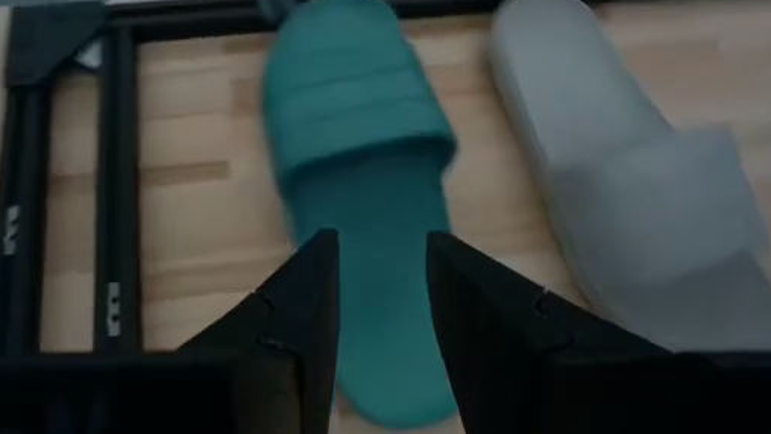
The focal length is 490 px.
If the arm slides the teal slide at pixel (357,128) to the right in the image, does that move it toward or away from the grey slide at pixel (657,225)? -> toward
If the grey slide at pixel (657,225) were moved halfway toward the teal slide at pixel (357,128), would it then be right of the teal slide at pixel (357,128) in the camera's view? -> yes
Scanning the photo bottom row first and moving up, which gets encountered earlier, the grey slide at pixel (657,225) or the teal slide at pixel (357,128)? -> the grey slide
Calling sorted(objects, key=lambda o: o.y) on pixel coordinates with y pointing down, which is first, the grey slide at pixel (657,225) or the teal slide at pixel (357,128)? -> the teal slide
